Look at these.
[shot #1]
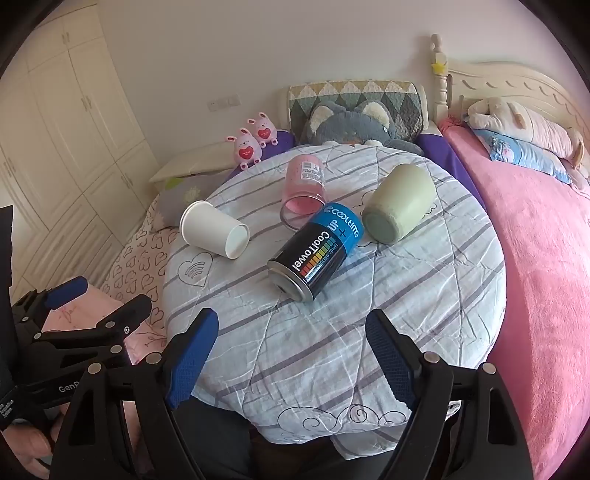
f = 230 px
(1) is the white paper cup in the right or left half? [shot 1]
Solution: left
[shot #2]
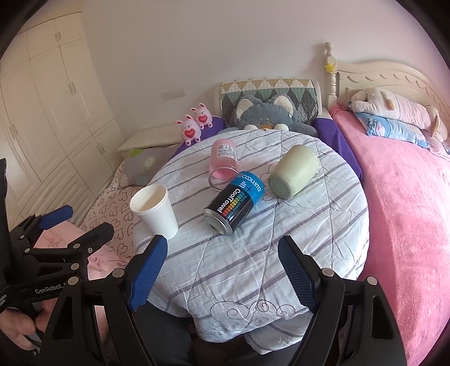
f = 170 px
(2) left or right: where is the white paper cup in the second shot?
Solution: left
